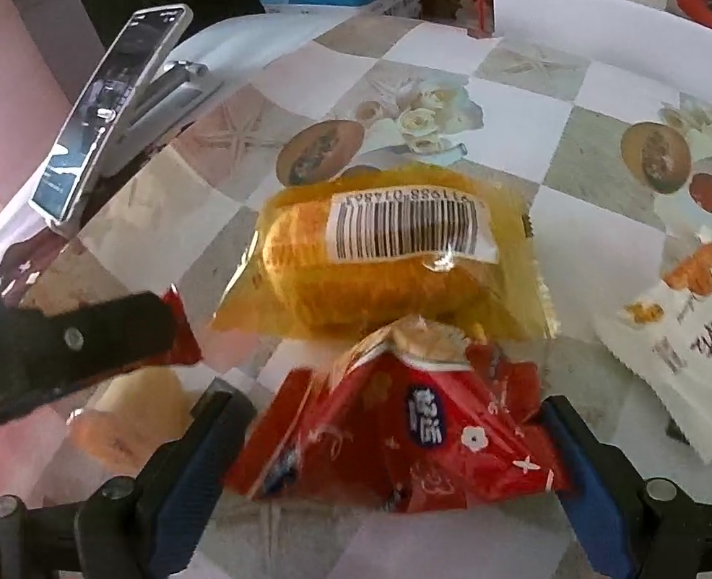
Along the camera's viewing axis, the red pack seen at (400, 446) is 10.1 cm out.
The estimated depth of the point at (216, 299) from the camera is 17.9 cm.
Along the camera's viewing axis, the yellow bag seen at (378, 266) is 12.9 cm out.
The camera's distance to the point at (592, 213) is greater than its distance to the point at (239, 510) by 3.2 cm.
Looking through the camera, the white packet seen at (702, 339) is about 11.3 cm away.
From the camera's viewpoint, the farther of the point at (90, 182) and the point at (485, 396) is the point at (90, 182).
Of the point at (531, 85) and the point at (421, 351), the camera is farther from the point at (531, 85).
